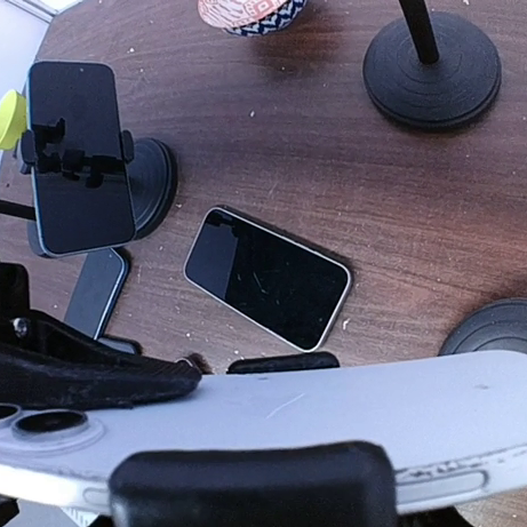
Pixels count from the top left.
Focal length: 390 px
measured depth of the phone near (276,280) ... 30.7 cm
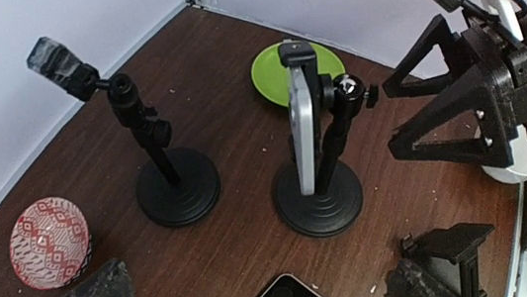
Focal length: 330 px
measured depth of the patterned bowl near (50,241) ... 35.9 cm
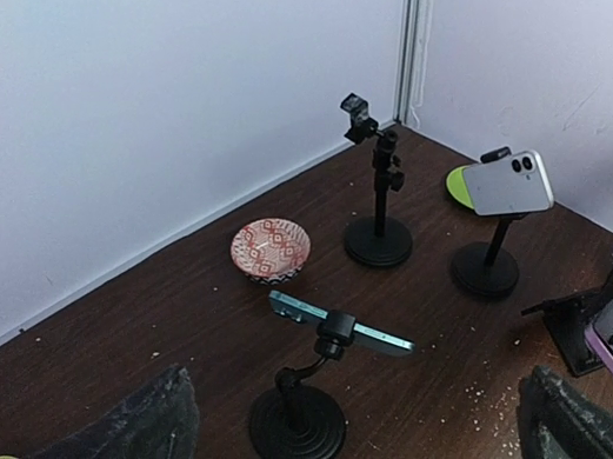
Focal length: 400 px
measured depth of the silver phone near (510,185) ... 44.7 cm
